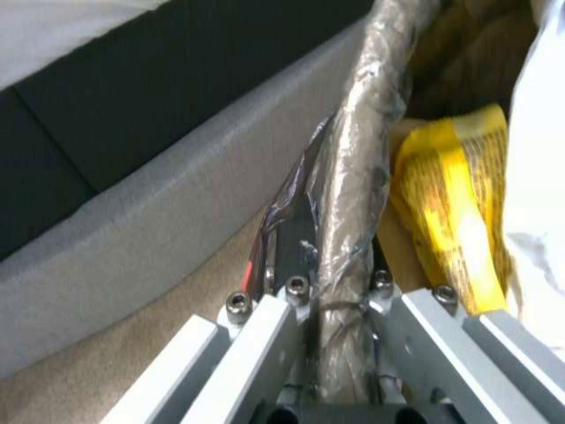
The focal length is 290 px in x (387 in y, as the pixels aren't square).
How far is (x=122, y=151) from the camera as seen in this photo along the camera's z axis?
1.070ft

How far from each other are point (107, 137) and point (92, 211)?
0.251 ft

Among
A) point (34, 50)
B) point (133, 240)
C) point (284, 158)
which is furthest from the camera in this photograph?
point (284, 158)

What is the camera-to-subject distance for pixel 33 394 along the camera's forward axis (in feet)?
1.40

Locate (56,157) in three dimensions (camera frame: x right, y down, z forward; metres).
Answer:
(-0.232, -0.044, 0.293)

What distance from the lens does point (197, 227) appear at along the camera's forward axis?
0.43 metres

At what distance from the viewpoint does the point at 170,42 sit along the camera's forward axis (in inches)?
11.32

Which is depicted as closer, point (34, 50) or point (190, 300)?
point (34, 50)

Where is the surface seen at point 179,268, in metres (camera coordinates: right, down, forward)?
(-0.161, 0.066, 0.458)

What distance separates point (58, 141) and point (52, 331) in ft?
0.80

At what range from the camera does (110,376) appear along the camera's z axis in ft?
1.44

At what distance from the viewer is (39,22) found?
0.23 m

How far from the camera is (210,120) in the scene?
1.201 feet

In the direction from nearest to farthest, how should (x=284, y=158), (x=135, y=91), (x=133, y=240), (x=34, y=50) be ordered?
(x=34, y=50), (x=135, y=91), (x=133, y=240), (x=284, y=158)

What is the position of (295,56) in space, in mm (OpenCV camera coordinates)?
(20, -158, 378)

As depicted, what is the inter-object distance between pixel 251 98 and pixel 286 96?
0.05 m

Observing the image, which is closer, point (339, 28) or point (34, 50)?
point (34, 50)

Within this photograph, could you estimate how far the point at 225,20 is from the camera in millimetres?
305

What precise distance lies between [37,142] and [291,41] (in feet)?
0.95

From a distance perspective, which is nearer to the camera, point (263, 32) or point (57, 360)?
point (263, 32)

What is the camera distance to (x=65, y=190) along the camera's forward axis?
317mm

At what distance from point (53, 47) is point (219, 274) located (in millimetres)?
316

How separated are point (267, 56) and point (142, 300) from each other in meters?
0.34
